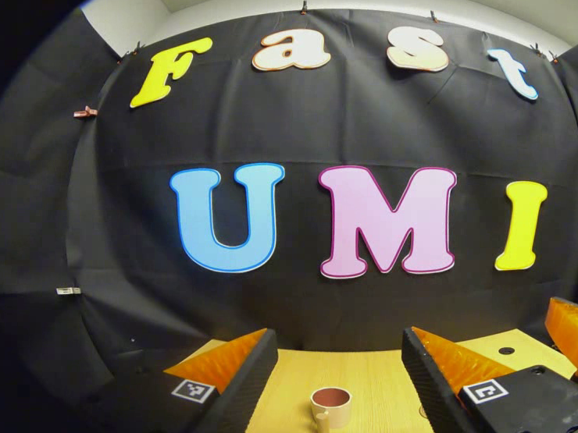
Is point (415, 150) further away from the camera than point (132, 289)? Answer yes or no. no
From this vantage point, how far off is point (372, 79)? It's about 54.5 cm away.
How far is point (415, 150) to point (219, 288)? Best guess: 68.1 cm.
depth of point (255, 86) Around 61.1 cm.
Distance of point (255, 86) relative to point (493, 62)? My estimate is 75.2 cm.
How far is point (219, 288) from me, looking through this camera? Somewhere near 68.2 cm.
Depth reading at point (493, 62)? 44.5 cm.
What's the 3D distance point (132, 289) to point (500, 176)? Roughly 118.6 cm in a straight line.
